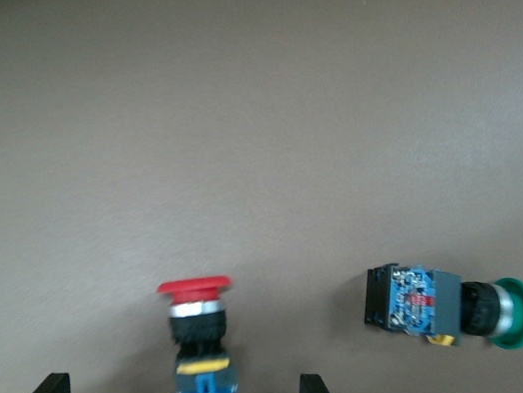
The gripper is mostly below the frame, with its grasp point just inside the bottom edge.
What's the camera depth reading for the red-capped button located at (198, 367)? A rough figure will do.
18cm
